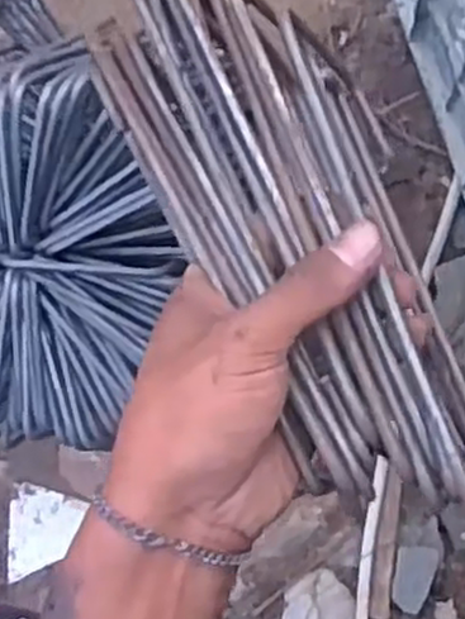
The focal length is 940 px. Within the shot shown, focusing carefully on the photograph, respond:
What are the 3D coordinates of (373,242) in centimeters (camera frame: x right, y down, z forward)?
(4.5, -2.1, 30.4)

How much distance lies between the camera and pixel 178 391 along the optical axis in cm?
29.2

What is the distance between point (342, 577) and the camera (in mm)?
670

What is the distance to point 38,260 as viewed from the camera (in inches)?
20.31

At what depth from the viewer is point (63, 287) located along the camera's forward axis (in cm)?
51.8

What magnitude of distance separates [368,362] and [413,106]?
1.405ft

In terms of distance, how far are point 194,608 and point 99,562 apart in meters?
0.04

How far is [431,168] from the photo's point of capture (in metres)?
0.70

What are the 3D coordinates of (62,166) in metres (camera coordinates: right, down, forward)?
(-0.089, -0.074, 0.510)

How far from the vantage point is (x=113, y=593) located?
0.972 ft

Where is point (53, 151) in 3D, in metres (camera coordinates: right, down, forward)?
(-0.093, -0.081, 0.505)

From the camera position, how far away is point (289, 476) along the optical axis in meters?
0.31

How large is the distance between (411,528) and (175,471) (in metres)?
0.42

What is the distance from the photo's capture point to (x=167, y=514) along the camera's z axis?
29.2cm

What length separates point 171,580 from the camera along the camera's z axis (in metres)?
0.30
